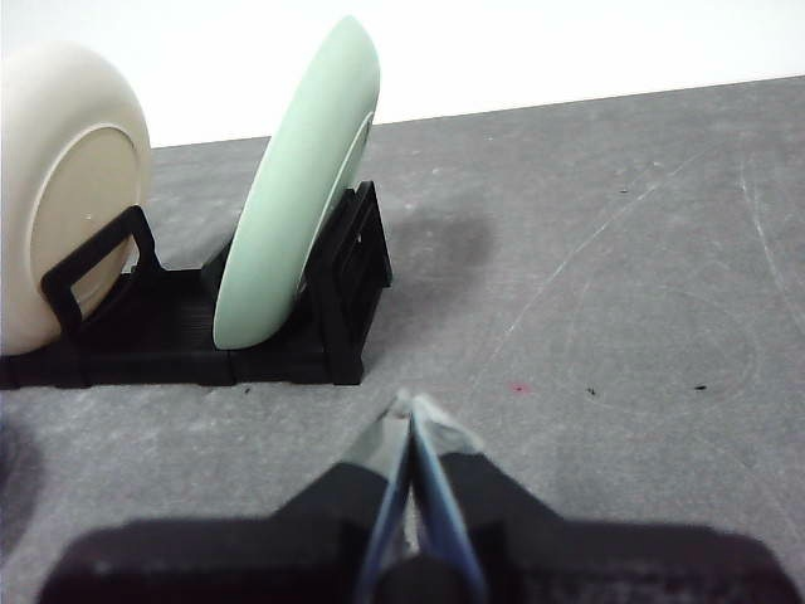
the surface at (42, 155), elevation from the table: 14.3 centimetres.
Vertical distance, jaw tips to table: 12.0 centimetres.
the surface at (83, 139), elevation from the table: 13.9 centimetres.
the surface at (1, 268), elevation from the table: 9.8 centimetres.
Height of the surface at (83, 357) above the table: 2.2 centimetres.
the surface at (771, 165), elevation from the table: 0.0 centimetres.
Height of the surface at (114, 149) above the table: 12.3 centimetres.
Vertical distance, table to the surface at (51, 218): 10.7 centimetres.
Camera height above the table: 21.5 centimetres.
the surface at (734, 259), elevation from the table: 0.0 centimetres.
